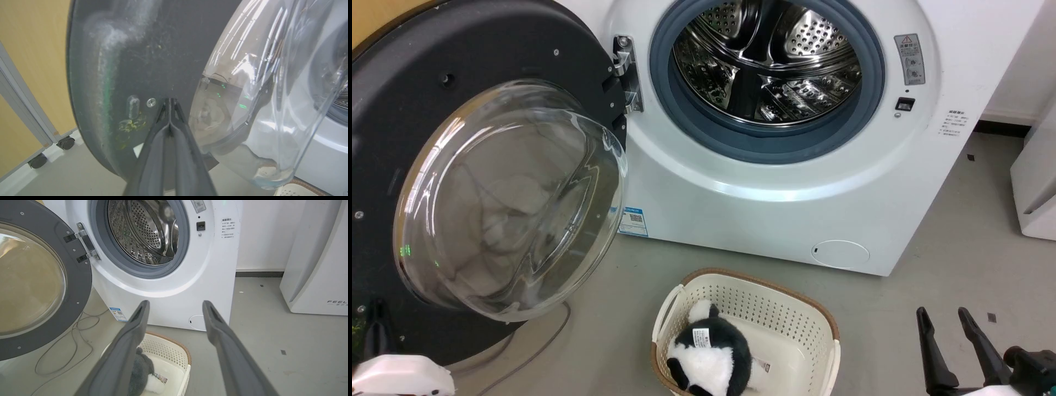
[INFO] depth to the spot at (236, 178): 21.3 inches
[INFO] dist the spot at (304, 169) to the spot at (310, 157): 2.8 inches
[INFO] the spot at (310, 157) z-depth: 17.2 inches
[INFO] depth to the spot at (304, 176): 18.8 inches
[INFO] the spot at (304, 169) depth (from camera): 18.4 inches
